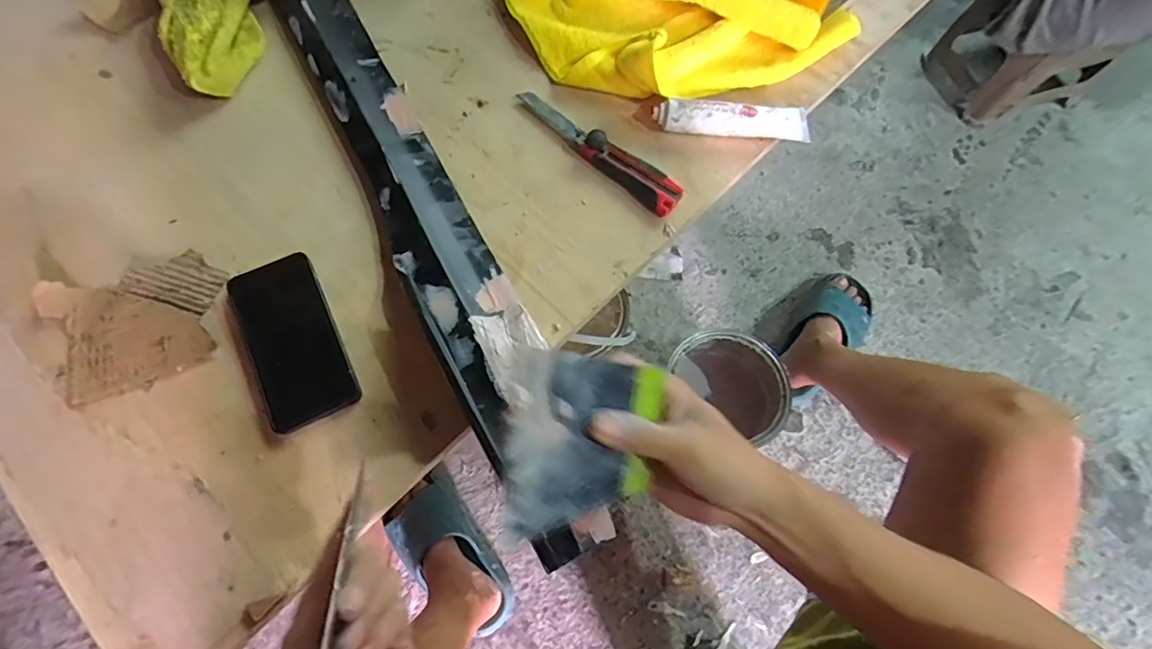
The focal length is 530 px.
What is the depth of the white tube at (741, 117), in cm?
58.2
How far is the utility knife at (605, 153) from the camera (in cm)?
57.4
